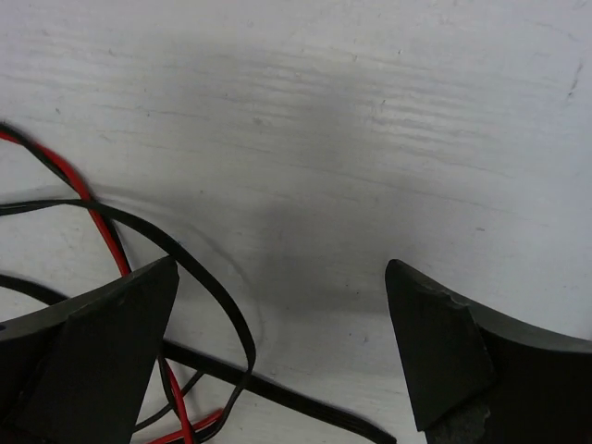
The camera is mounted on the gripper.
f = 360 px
- Give me the range from the camera to the spot at pixel <552, 265>.
- I'd say 5.7 inches.
- Estimate the camera's range to the spot at pixel <285, 83>.
- About 5.3 inches.
- From the camera, how far is the spot at pixel <120, 424>?
- I'd estimate 3.9 inches.
- Roughly how far is the spot at pixel <50, 18> from the spot at pixel <227, 219> in the actual scene?
- About 3.9 inches apart.
- How far would I have to move to get from the spot at pixel <285, 83> to the spot at pixel <552, 265> in a straight line?
- My estimate is 5.1 inches.
- If I'm looking through this camera, how far away is the spot at pixel <56, 231>?
- I'd estimate 6.3 inches.
- Please report the distance between the lens and the spot at pixel <50, 18>.
- It's 5.3 inches away.
- How far is the spot at pixel <415, 353> from where the picture was taken?
- Looks like 4.4 inches.
